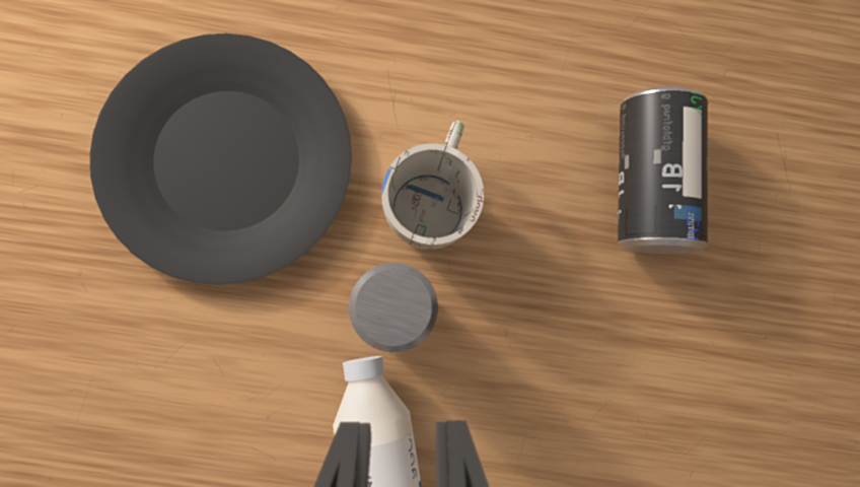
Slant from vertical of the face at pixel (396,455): 59 deg
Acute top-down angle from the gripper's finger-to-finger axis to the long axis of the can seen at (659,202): 86 deg
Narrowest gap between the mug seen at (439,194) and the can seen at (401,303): 2 centimetres
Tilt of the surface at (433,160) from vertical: 2 deg
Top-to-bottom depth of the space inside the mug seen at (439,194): 7 centimetres
